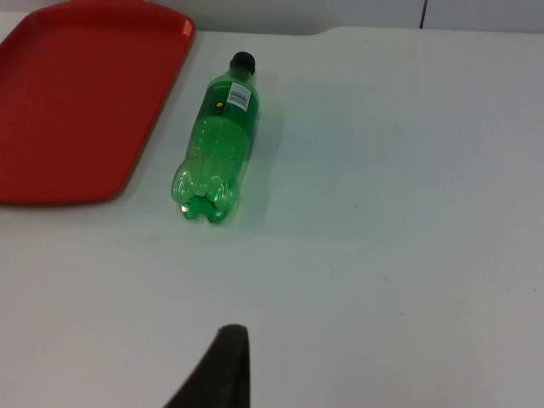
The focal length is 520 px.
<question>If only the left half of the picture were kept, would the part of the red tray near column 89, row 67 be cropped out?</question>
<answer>No.</answer>
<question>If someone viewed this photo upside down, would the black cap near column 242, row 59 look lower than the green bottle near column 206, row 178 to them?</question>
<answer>Yes.</answer>
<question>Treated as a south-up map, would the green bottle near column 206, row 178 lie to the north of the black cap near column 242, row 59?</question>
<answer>Yes.</answer>
